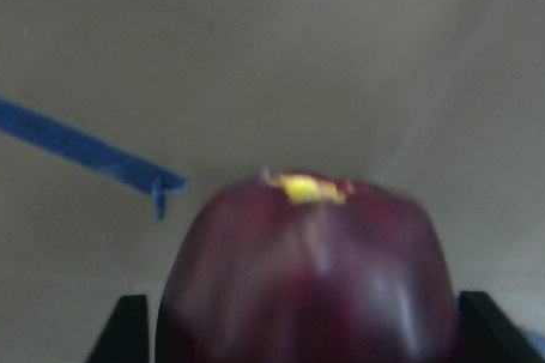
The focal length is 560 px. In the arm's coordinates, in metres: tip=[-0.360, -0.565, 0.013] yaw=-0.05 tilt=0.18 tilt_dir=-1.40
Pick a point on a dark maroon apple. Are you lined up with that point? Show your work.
Dark maroon apple: at (308, 286)
Going straight down, the gripper lands at: (300, 309)
Error right in the image: about 0.001 m
Error up in the image: about 0.015 m
Image right, in the arm's axes = (cos(yaw), sin(yaw)) = (cos(-0.05), sin(-0.05)) = (0.999, -0.050)
Image up, in the arm's axes = (-sin(yaw), cos(yaw)) = (0.050, 0.999)
Move = error right * image right + error up * image up = 0.001 * (0.999, -0.050) + 0.015 * (0.050, 0.999) = (0.002, 0.015) m
Goal = tip + move = (-0.360, -0.565) + (0.002, 0.015) = (-0.358, -0.550) m
Length of the move = sqrt(0.002^2 + 0.015^2) = 0.015 m
Lined up (within 0.02 m)? 0.015 < 0.02, so yes
